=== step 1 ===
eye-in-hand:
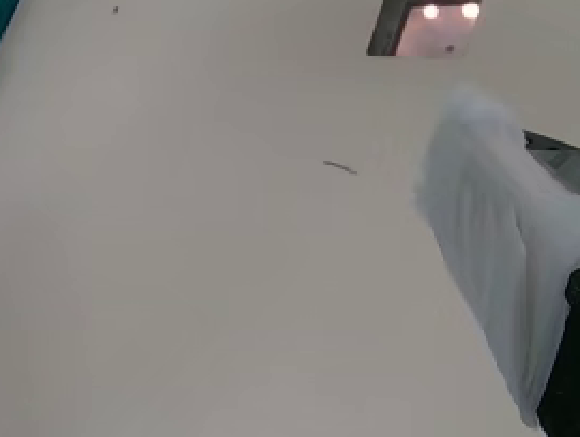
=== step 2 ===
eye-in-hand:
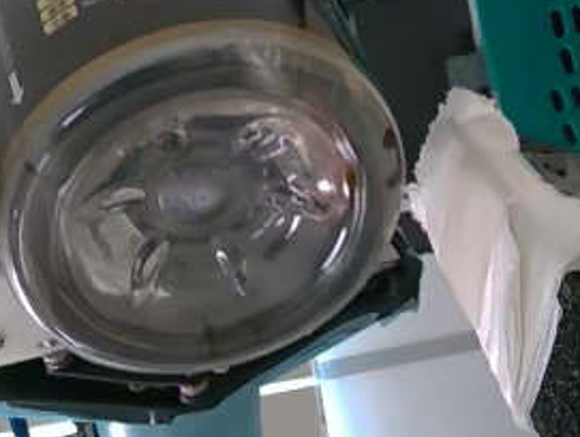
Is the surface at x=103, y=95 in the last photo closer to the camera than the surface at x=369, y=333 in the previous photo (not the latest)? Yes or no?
Yes

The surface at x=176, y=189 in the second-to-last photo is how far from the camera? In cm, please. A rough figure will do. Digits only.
53

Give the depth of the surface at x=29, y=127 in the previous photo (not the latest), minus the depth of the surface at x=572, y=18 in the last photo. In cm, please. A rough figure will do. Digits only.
-11

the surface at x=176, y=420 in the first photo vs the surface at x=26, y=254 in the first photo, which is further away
surface at x=26, y=254 in the first photo

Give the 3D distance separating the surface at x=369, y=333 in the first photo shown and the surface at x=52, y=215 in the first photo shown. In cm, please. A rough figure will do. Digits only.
26

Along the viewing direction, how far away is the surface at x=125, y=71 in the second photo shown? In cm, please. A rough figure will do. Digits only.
9

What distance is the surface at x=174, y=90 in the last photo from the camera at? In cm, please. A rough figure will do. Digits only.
9

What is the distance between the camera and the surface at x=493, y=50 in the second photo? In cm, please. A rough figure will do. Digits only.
75

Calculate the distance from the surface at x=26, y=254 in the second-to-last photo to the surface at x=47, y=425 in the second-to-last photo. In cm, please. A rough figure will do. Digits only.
13

